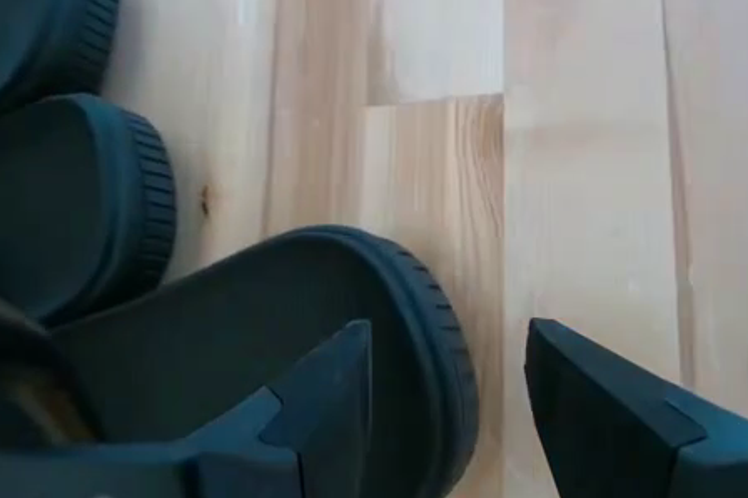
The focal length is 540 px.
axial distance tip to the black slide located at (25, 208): 0.071 metres
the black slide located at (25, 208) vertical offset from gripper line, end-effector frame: 0.009 metres up
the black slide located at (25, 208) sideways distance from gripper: 0.133 metres left
